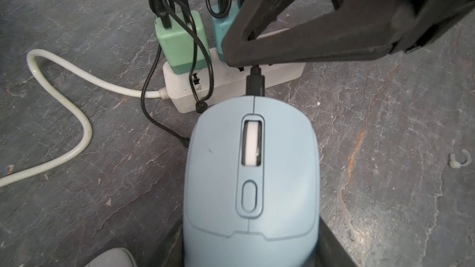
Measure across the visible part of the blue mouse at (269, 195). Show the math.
Actual size ≈ 5.6 cm
Edge pixels: (184, 195), (319, 195)
Size in the image = 319 - 184 = 135 px
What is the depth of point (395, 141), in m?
0.202
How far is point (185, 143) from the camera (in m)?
0.191
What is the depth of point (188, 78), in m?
0.193
